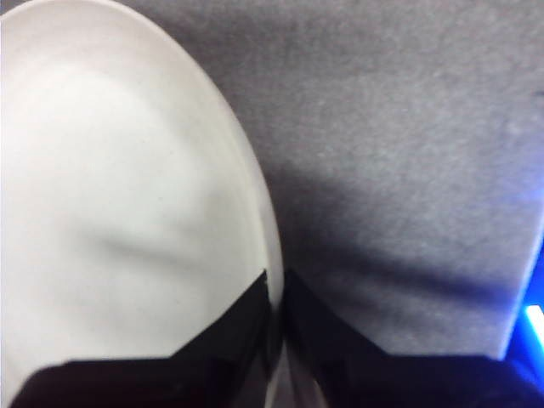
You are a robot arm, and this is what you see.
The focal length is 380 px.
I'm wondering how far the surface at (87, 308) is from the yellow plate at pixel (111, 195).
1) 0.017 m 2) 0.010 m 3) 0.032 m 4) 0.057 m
4) 0.057 m
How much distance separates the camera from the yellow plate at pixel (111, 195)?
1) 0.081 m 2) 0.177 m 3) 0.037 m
2) 0.177 m
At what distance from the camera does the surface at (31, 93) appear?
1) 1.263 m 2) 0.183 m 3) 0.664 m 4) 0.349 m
2) 0.183 m
